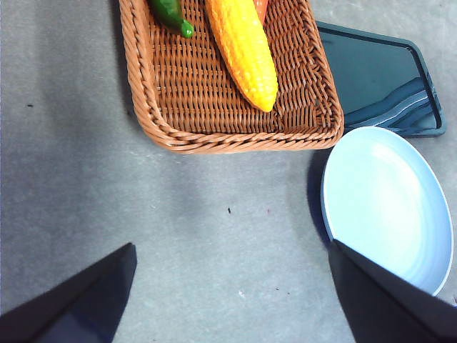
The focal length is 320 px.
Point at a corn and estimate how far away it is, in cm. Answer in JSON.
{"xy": [243, 46], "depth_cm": 30.6}
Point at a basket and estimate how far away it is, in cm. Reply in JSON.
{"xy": [215, 107], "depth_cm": 32.1}
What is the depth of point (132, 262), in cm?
11.9
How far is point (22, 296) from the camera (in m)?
0.22
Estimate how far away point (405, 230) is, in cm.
40.1
